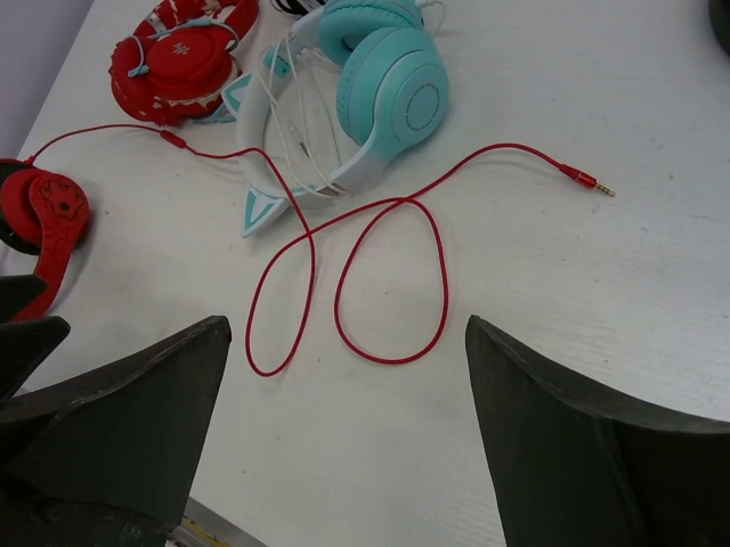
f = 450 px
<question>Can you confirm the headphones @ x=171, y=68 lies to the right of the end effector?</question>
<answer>No</answer>
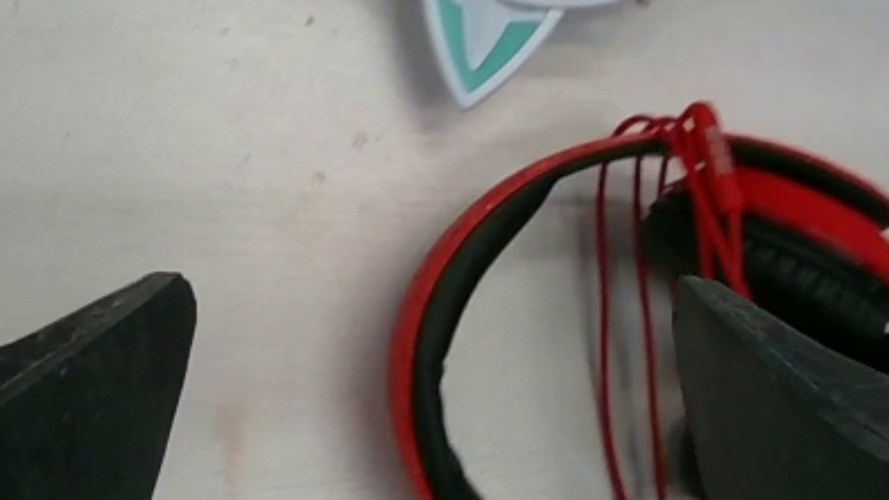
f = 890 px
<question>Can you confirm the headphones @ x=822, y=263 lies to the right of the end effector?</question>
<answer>Yes</answer>
